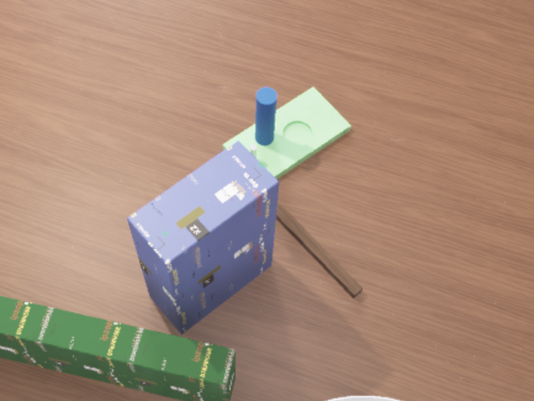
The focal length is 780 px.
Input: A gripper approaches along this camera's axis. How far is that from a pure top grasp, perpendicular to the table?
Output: 28°
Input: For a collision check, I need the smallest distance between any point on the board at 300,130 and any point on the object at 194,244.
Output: 0.05 meters
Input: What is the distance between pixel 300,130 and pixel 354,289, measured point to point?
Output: 0.18 meters
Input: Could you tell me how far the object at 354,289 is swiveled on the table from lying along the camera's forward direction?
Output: 44°
